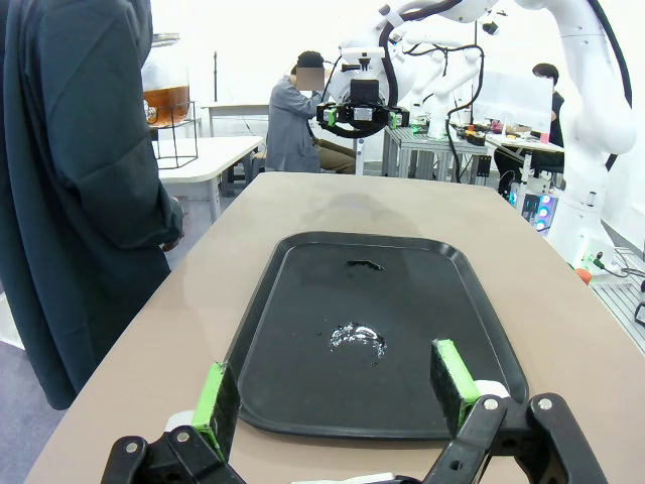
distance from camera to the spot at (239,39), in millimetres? 3180 mm
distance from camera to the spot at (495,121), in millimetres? 2227 mm
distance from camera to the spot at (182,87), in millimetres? 859 mm
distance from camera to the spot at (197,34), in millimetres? 3181 mm
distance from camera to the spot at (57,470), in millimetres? 186 mm
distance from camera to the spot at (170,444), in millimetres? 85 mm
